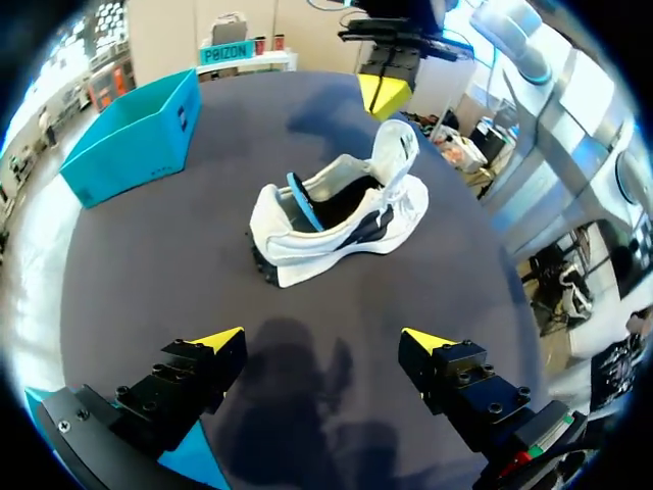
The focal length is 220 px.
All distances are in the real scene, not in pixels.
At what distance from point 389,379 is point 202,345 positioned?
9.36 inches

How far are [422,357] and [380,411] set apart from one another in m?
0.200

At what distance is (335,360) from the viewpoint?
232 mm

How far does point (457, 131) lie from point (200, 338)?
300.8cm

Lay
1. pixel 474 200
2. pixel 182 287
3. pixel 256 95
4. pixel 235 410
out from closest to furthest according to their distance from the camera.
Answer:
pixel 235 410 < pixel 182 287 < pixel 474 200 < pixel 256 95

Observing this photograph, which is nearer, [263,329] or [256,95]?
[263,329]

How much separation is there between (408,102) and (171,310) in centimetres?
288.3

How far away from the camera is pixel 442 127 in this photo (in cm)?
191.3

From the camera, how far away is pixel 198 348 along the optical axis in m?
0.065

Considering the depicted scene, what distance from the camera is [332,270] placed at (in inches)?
11.33

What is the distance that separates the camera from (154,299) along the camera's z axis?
0.223 meters

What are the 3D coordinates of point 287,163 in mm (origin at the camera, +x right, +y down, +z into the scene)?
(-70, -161, 377)

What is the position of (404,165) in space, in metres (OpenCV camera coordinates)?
(0.084, -0.089, 0.204)

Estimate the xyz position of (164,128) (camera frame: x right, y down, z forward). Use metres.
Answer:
(-0.267, -0.204, 0.242)

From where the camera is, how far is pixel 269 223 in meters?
0.189

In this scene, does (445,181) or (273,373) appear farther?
(445,181)

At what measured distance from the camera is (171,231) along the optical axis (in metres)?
0.276

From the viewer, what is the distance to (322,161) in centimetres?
39.4

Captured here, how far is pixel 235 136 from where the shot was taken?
1.330 ft

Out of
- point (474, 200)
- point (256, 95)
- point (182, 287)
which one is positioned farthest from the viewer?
point (256, 95)

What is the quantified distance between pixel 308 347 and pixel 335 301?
6.7cm

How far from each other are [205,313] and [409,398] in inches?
11.10

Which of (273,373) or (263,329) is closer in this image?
(273,373)
